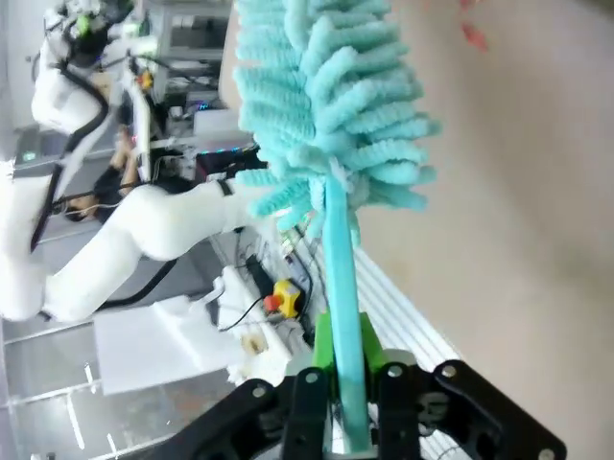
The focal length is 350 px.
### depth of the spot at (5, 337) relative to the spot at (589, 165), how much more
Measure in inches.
roughly 74.5 inches

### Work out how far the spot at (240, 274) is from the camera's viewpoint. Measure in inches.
roughly 41.0 inches

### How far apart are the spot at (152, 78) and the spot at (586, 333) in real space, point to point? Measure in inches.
roughly 79.8 inches

